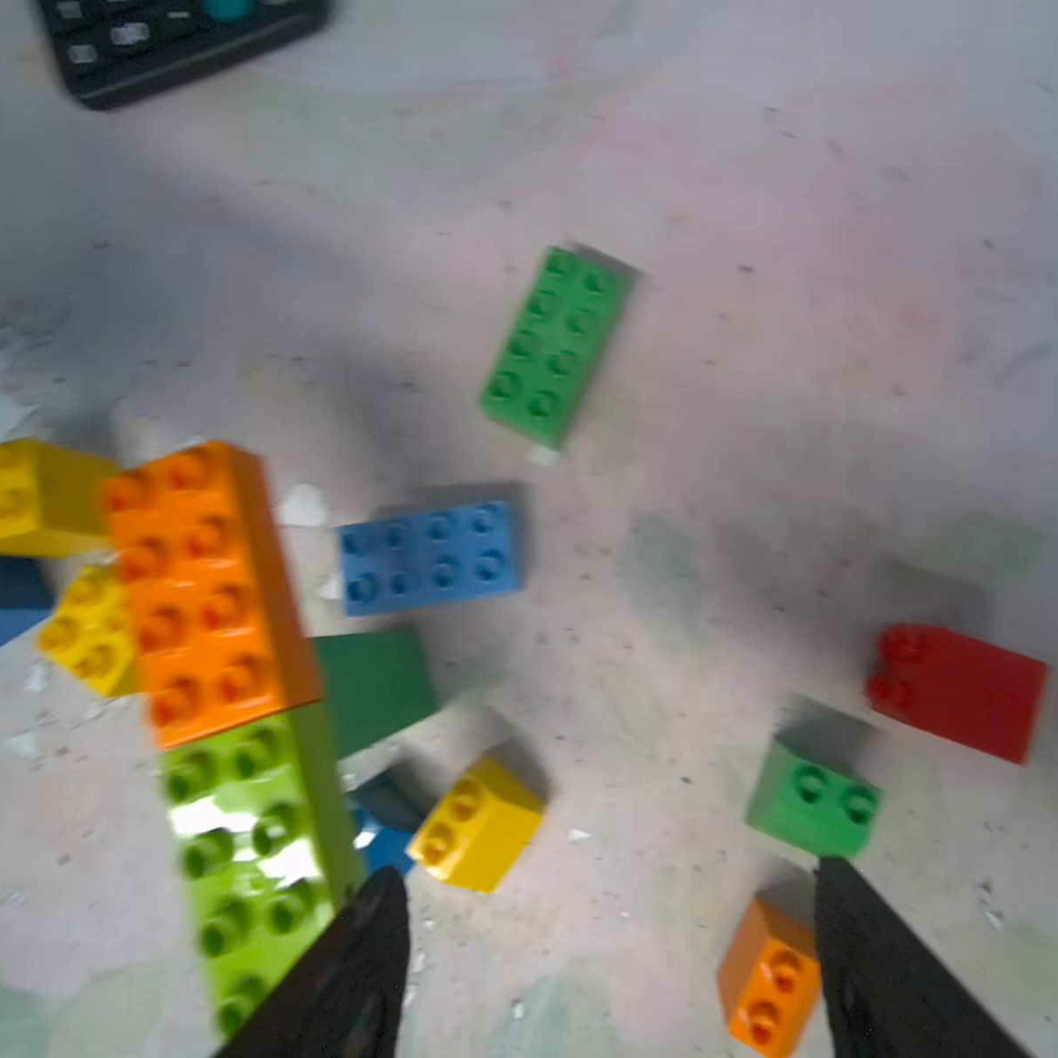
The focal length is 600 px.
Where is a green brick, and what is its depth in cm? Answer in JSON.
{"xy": [567, 317], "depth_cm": 22.3}
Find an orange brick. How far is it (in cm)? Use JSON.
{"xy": [227, 648], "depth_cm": 13.7}
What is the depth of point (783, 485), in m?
0.235
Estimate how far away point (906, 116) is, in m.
0.249
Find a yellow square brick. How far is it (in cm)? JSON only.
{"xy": [26, 487], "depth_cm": 21.0}
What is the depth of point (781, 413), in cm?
23.8
